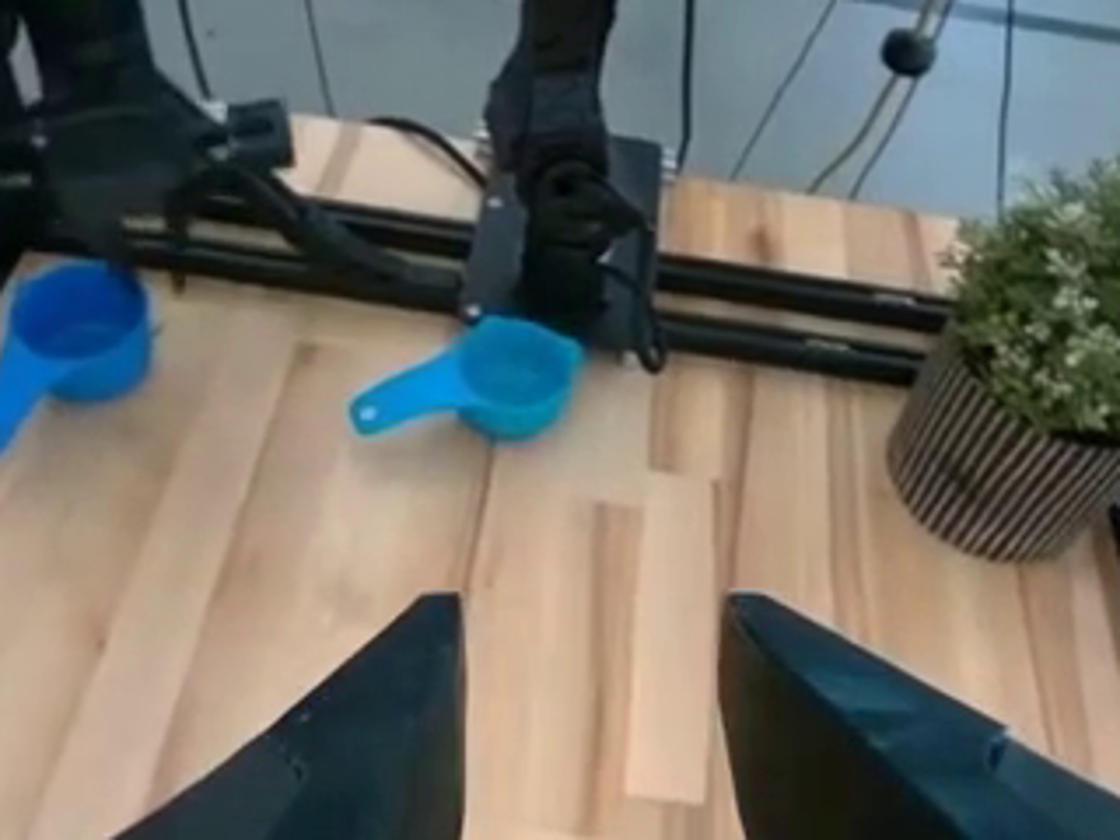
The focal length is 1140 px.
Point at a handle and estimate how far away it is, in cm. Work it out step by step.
Pixel: (425, 393)
Endpoints: (356, 423), (459, 378)
Size in pixels = √((459 − 356)² + (423 − 378)²) = 112 px
Real size ≈ 6.6 cm
Distance from the camera = focal length × real size / size in pixels = 1140 × 6.6 / 112 = 67.2 cm
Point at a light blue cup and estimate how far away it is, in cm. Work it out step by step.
Pixel: (75, 344)
Endpoints: (18, 292), (70, 400)
Size in pixels = √((70 − 18)² + (400 − 292)²) = 120 px
Real size ≈ 7.4 cm
Distance from the camera = focal length × real size / size in pixels = 1140 × 7.4 / 120 = 70.3 cm
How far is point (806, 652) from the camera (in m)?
0.090
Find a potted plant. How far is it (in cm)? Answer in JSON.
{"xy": [1118, 330], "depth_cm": 54.4}
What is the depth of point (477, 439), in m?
0.702
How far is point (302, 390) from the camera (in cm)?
71.2
